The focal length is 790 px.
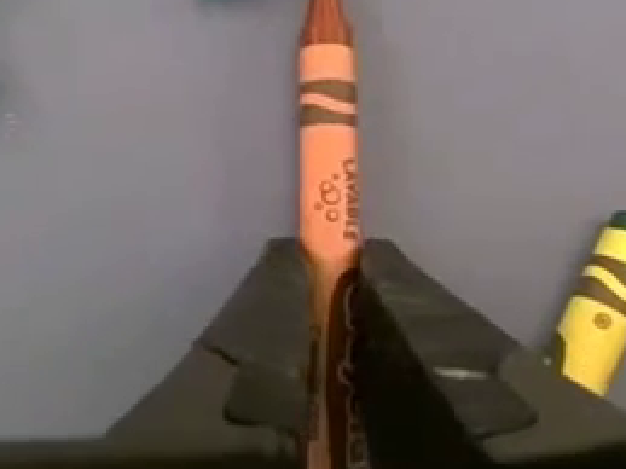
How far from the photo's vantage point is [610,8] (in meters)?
0.118

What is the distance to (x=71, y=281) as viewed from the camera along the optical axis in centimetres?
11.0

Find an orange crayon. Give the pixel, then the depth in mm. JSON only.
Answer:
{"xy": [325, 112], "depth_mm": 108}

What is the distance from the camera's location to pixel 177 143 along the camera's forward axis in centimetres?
11.3

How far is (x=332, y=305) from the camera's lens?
0.106 m

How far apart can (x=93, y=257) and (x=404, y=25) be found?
2.23 inches

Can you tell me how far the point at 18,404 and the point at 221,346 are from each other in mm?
47

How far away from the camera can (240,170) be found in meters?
0.113

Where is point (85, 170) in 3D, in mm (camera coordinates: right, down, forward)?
(-33, -9, 112)

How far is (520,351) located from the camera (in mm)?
77

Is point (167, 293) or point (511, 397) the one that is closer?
point (511, 397)

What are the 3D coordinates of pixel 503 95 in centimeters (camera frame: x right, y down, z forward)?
(2.8, -2.0, 11.6)

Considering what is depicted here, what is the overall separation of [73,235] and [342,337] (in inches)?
1.58

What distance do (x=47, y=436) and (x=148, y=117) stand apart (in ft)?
0.152

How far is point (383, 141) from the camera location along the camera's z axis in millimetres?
114

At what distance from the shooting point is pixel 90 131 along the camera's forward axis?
0.112m
